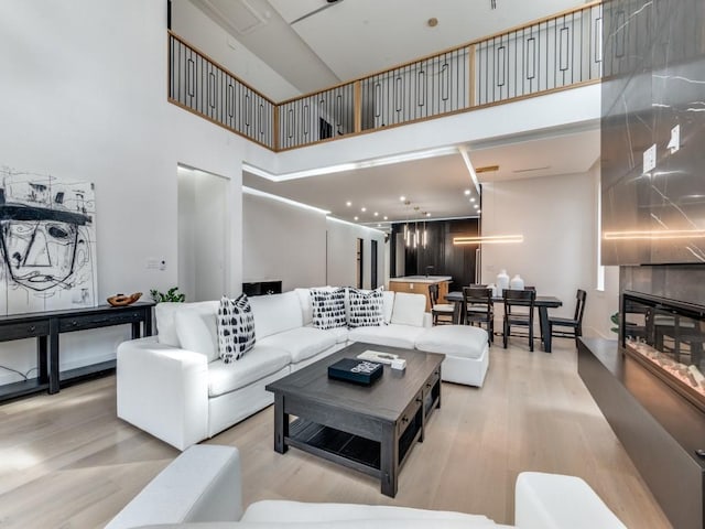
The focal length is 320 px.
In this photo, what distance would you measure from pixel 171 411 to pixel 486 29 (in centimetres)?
712

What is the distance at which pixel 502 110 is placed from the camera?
3869 millimetres

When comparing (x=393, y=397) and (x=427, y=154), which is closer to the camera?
(x=393, y=397)

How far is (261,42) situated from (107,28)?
11.1 feet

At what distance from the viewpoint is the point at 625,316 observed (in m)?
2.58

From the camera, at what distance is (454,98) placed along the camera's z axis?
6363 mm

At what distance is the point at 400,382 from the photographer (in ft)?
6.68

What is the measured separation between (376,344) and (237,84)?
5.57 meters

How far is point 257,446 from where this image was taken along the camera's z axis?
80.4 inches

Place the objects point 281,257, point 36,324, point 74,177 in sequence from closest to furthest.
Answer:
point 36,324
point 74,177
point 281,257

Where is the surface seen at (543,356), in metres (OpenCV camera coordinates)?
(2.44, 1.18, 4.06)

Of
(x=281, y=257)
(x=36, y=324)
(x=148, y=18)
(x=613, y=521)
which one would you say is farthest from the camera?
(x=281, y=257)

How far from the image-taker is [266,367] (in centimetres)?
250

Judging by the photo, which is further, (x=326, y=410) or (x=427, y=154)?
(x=427, y=154)

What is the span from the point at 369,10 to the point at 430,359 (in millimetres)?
5571

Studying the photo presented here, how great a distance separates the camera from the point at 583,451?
203 centimetres

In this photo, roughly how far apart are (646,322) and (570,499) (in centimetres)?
208

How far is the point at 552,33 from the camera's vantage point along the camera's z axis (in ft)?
17.7

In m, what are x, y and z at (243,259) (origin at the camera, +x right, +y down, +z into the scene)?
(-2.25, -0.10, 6.58)

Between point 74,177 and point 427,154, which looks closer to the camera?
point 74,177

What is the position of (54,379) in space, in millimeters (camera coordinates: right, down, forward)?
(-2619, 1012, 2791)

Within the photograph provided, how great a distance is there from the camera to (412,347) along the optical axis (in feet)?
10.6

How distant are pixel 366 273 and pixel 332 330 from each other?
9.19 m
